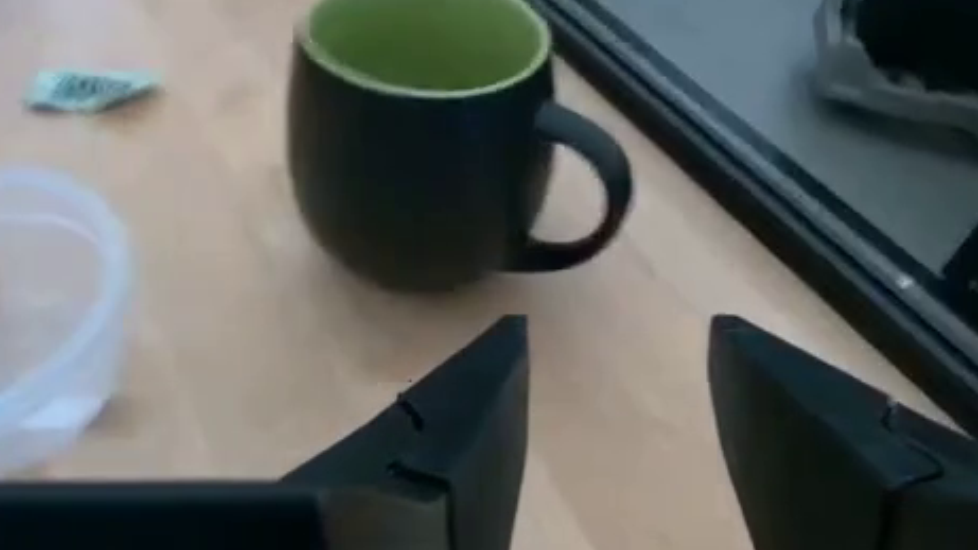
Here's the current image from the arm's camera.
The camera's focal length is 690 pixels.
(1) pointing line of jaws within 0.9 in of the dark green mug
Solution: No.
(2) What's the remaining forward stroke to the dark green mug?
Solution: 4.6 in.
